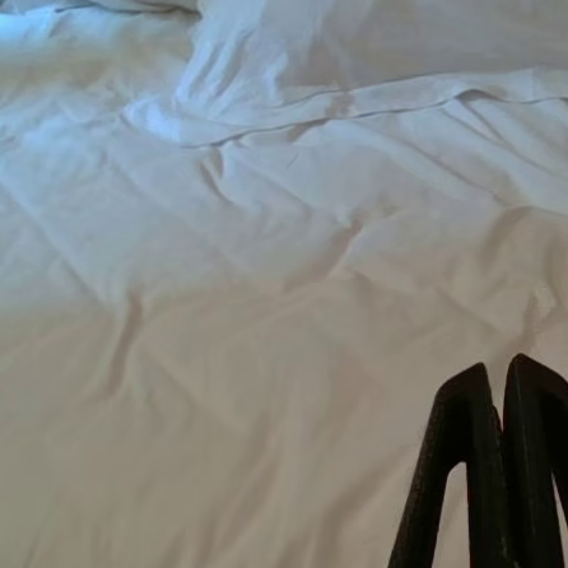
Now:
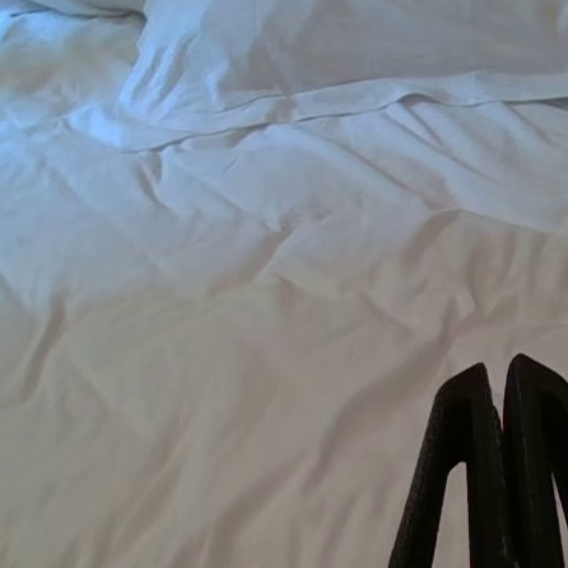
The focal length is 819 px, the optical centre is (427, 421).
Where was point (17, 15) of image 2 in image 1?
[62, 11]
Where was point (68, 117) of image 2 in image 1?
[124, 112]
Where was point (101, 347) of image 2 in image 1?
[183, 342]
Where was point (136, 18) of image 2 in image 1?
[182, 13]
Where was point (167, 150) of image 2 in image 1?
[227, 146]
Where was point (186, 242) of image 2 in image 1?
[257, 237]
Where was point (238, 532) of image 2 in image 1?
[343, 528]
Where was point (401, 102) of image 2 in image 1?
[459, 98]
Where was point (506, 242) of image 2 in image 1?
out of view
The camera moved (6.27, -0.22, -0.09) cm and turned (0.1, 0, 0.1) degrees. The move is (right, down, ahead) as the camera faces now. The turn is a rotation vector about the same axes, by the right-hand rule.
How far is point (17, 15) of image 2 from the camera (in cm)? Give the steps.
In image 1: (62, 11)
Lens distortion: too large to triangulate
Depth by eye: about 112.8 cm
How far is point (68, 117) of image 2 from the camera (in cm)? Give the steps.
In image 1: (124, 112)
Lens distortion: small
Corrected for the turn = (124, 112) rotated by (-0.1, 0, -0.1) degrees = (124, 114)
Parallax in x = 124 - 68 = 56 px
Pixels from centre = 124 - 427 = -303 px
Depth = (focal length * move right - pixels from centre * move ahead) / parallax = (819 * 6.27 - (-303) * (-0.09)) / 56 = (5135.13 - 27.27) / 56 = 5107.86 / 56 = 91.2 cm
